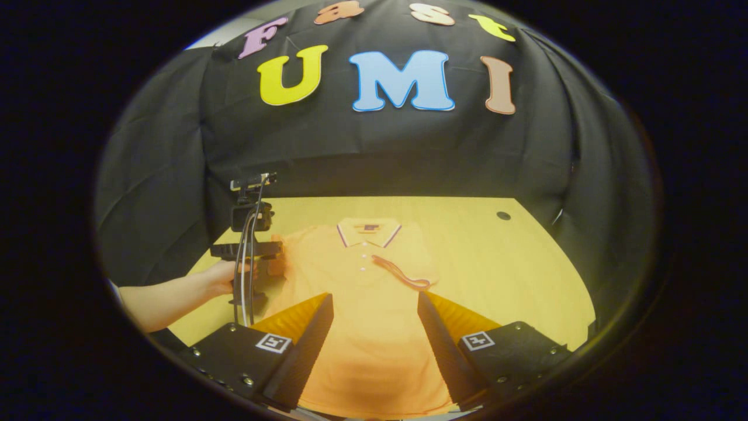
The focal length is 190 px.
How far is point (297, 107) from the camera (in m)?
0.535
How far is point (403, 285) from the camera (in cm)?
34.3
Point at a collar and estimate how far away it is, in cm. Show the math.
Location: (372, 230)
Opposite edges: (339, 233), (397, 233)
Span in the image = 397 - 339 = 58 px
True span ≈ 15.2 cm
Distance from the camera = focal length · true span / span in the image = 190 · 15.2 / 58 = 49.8 cm
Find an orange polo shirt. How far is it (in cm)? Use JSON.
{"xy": [331, 256], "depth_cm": 41.6}
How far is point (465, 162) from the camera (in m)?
0.604
